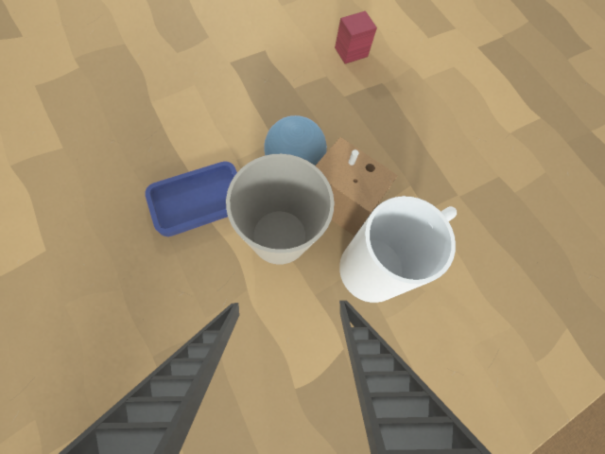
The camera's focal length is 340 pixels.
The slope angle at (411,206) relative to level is 90 degrees.
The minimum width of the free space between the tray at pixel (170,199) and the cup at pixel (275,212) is 1.7 cm.
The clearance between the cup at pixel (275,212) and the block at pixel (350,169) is 1.0 cm.
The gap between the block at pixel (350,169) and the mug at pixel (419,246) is 0.6 cm.
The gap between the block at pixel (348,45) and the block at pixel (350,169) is 16.0 cm.
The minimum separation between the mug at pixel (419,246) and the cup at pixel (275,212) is 2.6 cm.
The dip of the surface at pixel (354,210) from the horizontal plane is 90 degrees.
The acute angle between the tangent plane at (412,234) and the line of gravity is 0 degrees.
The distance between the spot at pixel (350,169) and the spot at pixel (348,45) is 20.1 cm.
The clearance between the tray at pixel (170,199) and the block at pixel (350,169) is 6.4 cm.
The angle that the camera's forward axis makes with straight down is 20 degrees.
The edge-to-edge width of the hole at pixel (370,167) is 0.9 cm.
